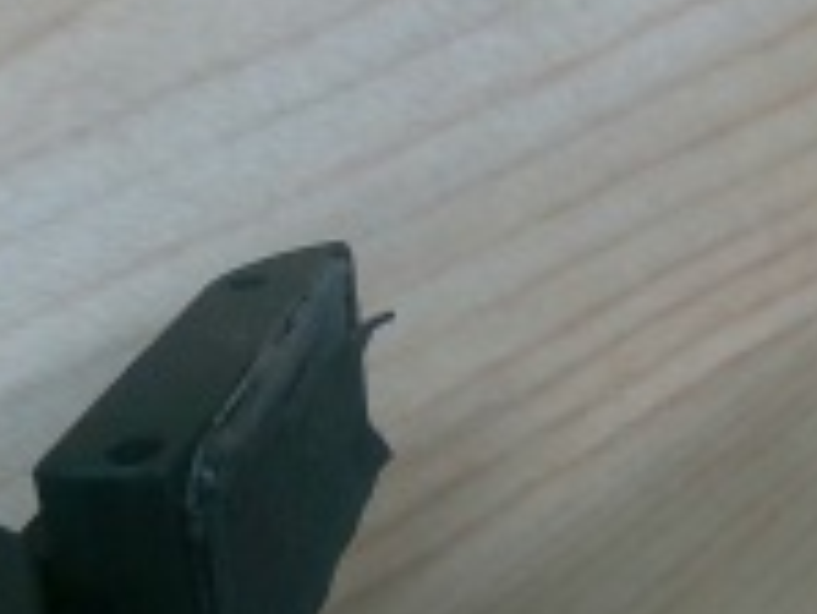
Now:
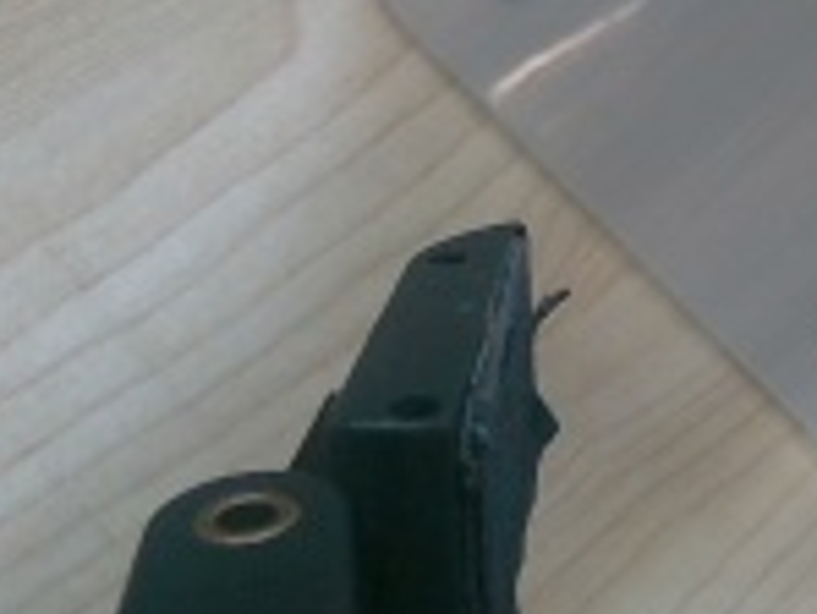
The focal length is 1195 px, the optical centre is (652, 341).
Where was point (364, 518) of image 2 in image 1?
on the gripper
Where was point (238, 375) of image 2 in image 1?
out of view
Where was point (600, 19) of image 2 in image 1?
out of view
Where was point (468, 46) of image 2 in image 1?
out of view
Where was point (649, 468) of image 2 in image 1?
out of view
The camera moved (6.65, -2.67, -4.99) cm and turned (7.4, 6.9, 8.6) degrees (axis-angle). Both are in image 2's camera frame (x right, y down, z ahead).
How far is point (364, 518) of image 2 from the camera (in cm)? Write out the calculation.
Match in image 1: it moves with the camera, so can't triangulate
Depth by eye ~ 8.0 cm
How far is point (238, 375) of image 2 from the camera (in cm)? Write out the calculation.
Match in image 1: out of view, so can't triangulate
Depth by eye ~ 19.4 cm
